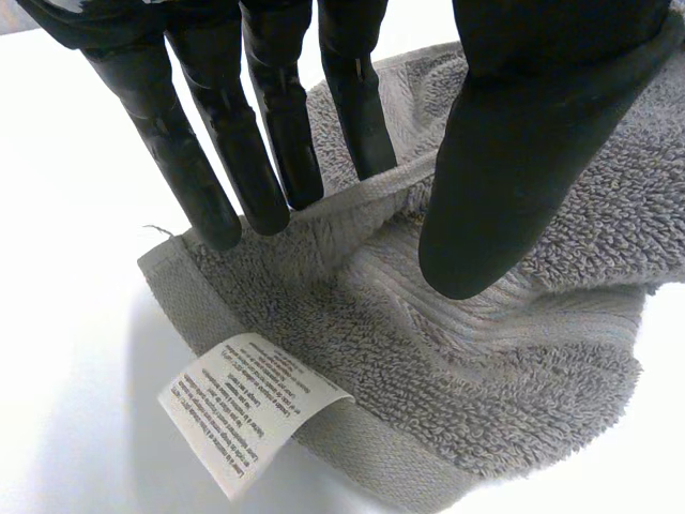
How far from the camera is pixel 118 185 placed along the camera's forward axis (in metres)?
0.339

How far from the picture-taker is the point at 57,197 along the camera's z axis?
32.8 cm

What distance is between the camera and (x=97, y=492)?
208mm

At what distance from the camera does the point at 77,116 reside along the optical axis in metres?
0.416

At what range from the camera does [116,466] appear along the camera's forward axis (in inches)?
8.46

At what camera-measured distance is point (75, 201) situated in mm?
325

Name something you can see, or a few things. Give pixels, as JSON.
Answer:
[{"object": "white care label", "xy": [252, 411]}]

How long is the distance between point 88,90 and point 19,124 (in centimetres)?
8.0

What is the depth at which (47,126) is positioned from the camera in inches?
15.97

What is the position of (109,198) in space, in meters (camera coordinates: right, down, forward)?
(-0.184, -0.049, 0.329)

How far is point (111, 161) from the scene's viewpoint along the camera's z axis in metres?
0.362

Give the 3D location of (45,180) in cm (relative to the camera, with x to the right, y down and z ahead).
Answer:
(-24.5, -6.6, 34.3)
